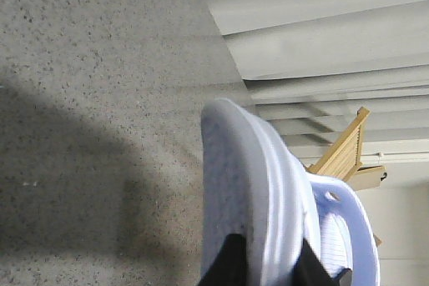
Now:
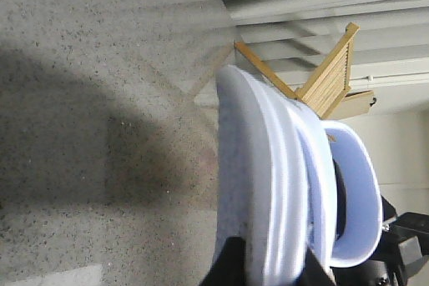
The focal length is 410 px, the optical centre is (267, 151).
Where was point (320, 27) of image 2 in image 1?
[334, 108]
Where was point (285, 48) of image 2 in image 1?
[301, 125]
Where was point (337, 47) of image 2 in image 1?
[351, 126]
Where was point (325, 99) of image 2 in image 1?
[338, 173]
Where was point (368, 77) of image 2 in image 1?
[379, 154]
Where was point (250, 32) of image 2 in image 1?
[268, 111]
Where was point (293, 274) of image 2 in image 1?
moved
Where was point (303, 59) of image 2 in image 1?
[317, 135]
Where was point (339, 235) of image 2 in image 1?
out of view
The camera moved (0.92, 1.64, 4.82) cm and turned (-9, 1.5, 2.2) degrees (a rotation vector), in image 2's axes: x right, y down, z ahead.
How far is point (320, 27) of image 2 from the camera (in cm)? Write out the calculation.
In image 1: (334, 108)
Lens distortion: small
With the camera's turn undone = (334, 108) rotated by (9, -1.5, -2.2) degrees = (322, 39)
Disparity in y = 39 - 27 = 12 px
Pixels from centre = 39 - 151 = -112 px
Depth = (focal length * move down - pixels from centre * move ahead) / disparity = (410 * 1.64 - (-112) * 4.82) / 12 = (672.4 - (-539.84)) / 12 = 1212.24 / 12 = 101.0 cm
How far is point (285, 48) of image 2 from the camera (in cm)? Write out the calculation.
In image 1: (301, 125)
Lens distortion: small
With the camera's turn undone = (301, 125) rotated by (9, -1.5, -2.2) degrees = (289, 58)
Disparity in y = 58 - 48 = 10 px
Pixels from centre = 58 - 151 = -93 px
Depth = (focal length * move down - pixels from centre * move ahead) / disparity = (410 * 1.64 - (-93) * 4.82) / 10 = (672.4 - (-448.26)) / 10 = 1120.66 / 10 = 112.1 cm
